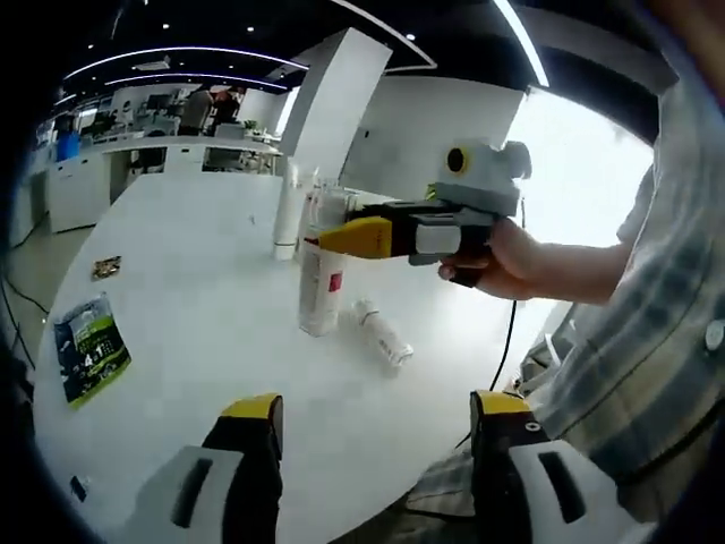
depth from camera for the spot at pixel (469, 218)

That's 7 inches.

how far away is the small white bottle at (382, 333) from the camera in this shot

Estimated at 13 inches.

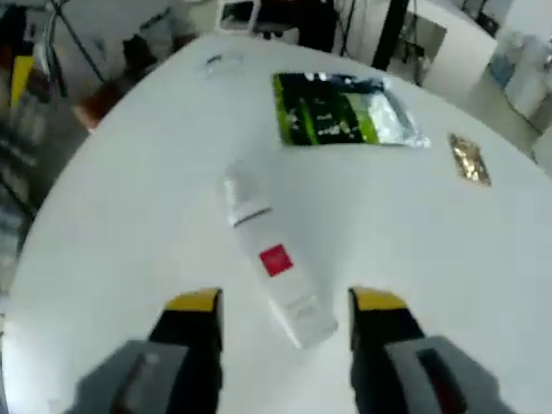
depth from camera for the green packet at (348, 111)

That's 8 inches.

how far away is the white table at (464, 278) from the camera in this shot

Estimated at 6 inches.

